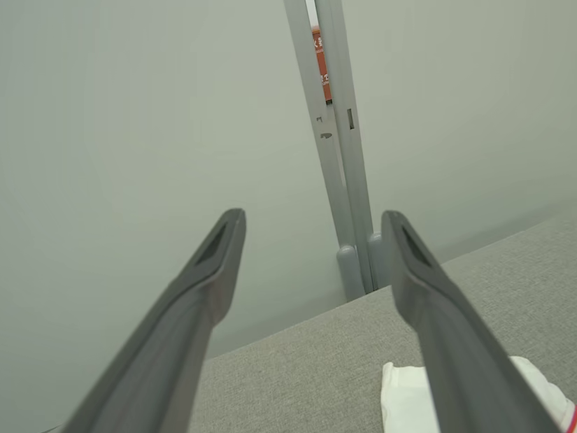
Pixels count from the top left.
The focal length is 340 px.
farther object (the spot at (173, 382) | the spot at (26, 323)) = the spot at (26, 323)
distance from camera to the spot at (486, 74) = 59 cm
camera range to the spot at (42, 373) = 64 cm
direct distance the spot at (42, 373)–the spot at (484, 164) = 95 cm
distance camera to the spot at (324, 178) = 60 cm
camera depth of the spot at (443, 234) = 73 cm
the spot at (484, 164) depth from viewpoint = 68 cm
